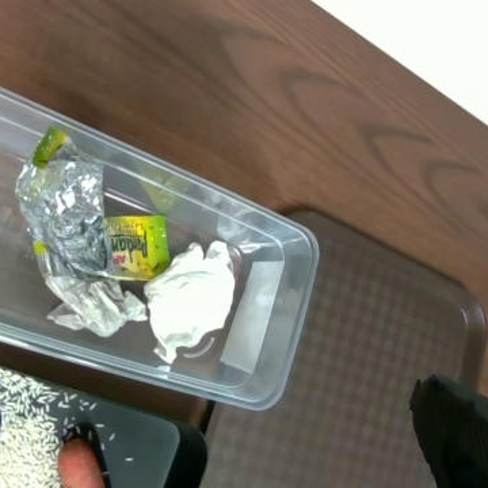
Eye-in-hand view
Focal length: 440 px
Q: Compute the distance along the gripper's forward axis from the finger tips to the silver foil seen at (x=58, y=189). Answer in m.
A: about 0.191 meters
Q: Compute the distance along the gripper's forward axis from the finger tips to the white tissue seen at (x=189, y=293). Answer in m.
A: about 0.228 meters
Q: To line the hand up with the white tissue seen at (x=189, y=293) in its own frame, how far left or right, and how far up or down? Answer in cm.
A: 1.1 centimeters left, then 11.7 centimeters down
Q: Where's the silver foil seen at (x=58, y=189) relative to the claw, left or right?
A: left
